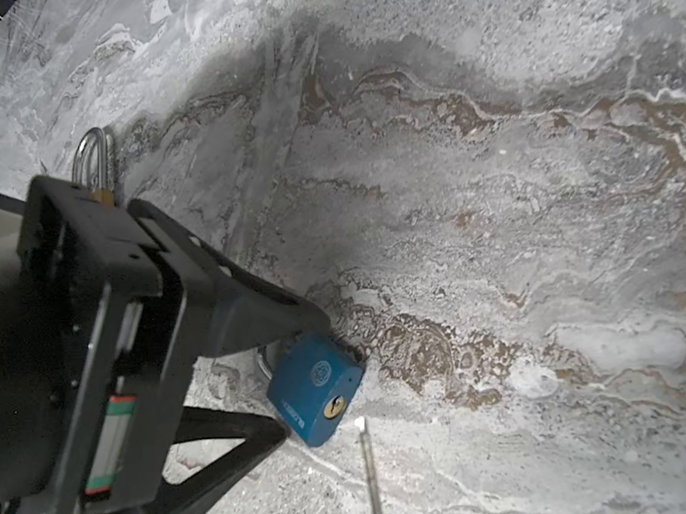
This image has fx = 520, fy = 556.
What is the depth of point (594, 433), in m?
0.161
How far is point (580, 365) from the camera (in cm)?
16.7
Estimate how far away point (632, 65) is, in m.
0.175
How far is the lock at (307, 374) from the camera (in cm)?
20.5
